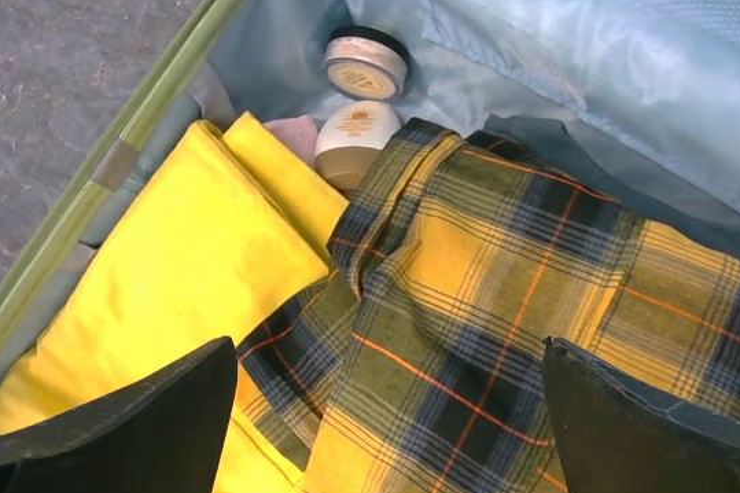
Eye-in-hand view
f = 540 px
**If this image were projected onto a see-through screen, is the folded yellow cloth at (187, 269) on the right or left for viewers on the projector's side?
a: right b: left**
b: left

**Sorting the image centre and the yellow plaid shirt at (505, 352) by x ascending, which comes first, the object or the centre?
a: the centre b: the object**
a: the centre

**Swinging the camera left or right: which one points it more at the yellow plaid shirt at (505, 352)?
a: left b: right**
b: right

